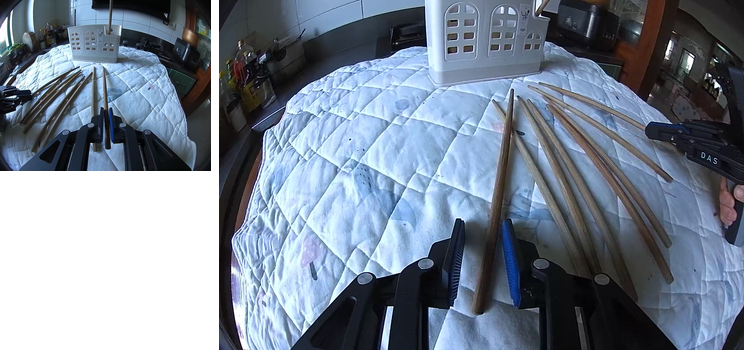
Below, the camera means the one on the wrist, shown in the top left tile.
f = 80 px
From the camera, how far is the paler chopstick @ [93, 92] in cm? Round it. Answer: approximately 19 cm
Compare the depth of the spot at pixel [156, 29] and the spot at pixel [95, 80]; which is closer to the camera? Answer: the spot at pixel [95, 80]
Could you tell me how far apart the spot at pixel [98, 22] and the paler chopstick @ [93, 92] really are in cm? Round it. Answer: approximately 101 cm
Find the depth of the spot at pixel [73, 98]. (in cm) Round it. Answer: approximately 17 cm
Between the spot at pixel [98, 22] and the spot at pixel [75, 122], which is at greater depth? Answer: the spot at pixel [98, 22]
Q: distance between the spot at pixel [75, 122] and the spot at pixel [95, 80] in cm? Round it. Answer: approximately 12 cm
